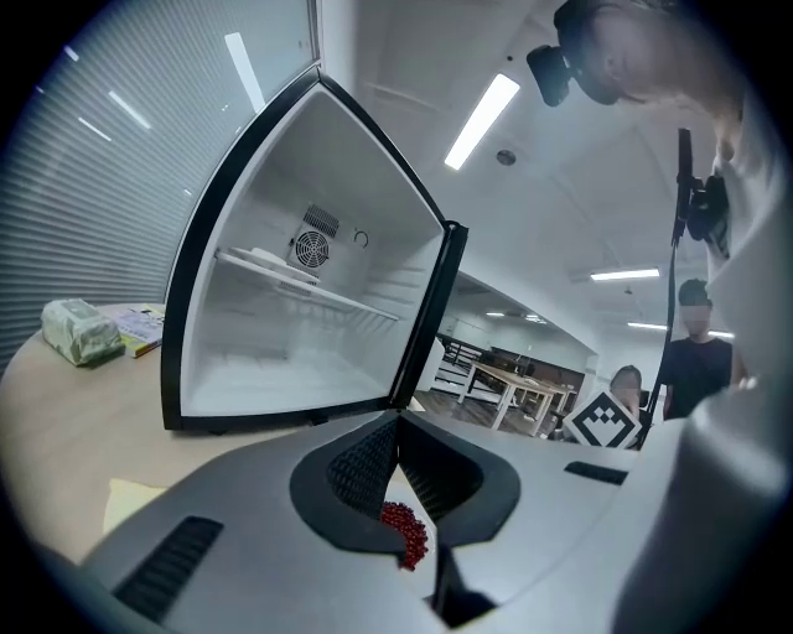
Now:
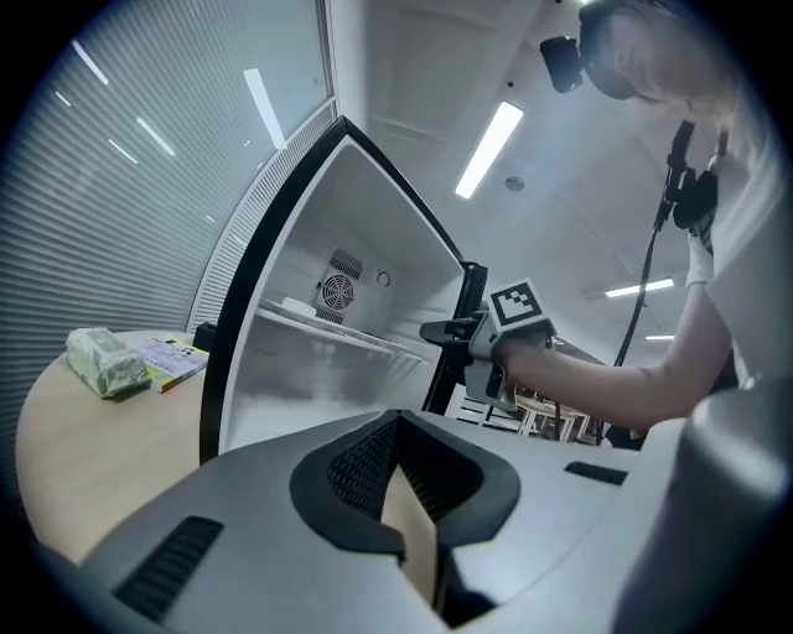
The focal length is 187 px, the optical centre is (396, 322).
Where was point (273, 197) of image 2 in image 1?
[238, 140]
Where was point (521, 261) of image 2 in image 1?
[508, 236]
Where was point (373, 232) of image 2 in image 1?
[348, 186]
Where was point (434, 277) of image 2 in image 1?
[413, 237]
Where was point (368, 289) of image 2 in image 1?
[345, 248]
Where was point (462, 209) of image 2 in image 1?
[451, 179]
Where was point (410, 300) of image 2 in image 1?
[388, 260]
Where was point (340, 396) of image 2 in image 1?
[315, 358]
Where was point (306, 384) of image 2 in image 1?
[281, 345]
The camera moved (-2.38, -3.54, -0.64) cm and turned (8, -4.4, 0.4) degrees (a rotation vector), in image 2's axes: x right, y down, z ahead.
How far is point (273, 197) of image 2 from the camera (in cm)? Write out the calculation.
Match in image 1: (238, 140)
Lens distortion: too large to triangulate
Estimated depth: about 14.5 cm
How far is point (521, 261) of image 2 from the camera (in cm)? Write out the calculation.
Match in image 1: (508, 236)
Lens distortion: too large to triangulate
Estimated depth: about 293.5 cm
